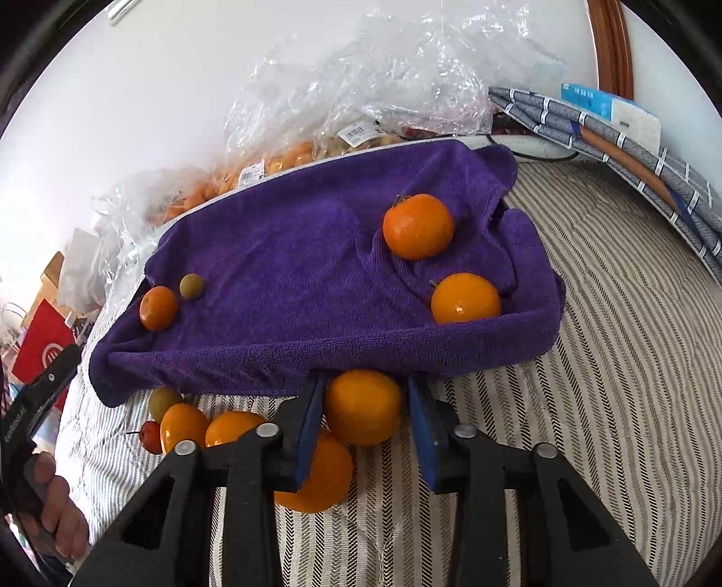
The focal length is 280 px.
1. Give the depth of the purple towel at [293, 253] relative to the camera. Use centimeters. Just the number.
21.1
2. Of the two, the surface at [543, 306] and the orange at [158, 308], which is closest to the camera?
surface at [543, 306]
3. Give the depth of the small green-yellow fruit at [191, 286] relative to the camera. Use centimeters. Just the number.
20.7
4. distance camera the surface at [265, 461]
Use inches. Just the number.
2.6
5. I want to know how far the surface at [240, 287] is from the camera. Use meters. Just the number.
0.206
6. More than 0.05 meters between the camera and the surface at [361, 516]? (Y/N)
Y
